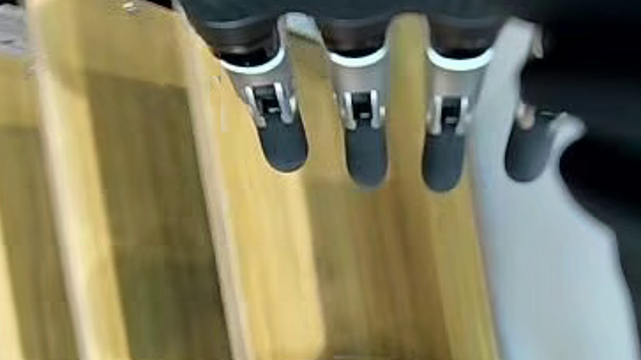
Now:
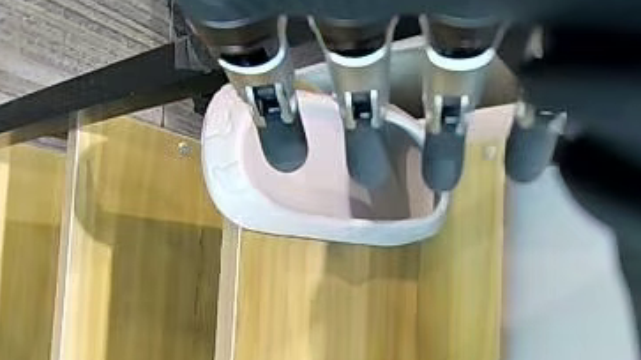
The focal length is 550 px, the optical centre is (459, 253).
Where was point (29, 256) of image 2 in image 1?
[14, 157]
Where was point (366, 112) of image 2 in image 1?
on the gripper
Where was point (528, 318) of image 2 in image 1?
[489, 109]
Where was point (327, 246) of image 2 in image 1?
hidden
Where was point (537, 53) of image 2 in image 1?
on the gripper
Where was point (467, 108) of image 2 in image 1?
on the gripper
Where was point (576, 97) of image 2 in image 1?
on the gripper
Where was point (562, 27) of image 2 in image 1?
on the gripper
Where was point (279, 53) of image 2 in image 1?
on the gripper
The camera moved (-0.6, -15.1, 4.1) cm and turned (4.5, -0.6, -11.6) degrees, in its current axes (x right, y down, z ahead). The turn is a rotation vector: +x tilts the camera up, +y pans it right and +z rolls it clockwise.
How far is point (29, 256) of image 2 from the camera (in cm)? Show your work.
In image 1: (14, 157)
Lens distortion: small
With the camera's turn undone = (14, 157) rotated by (-4.5, 0.6, 11.6) degrees = (54, 117)
Shift in y = 117 - 256 = -139 px
Pixels from centre = 117 - 253 = -136 px
Depth = (focal length * move down - pixels from centre * move ahead) / shift = (550 * (-15.1) - (-136) * 4.1) / (-139) = (-8305 - (-557.6)) / (-139) = -7747.4 / (-139) = 55.7 cm
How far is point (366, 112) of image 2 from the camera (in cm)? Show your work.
In image 1: it moves with the camera, so can't triangulate
Estimated depth ≈ 17.1 cm
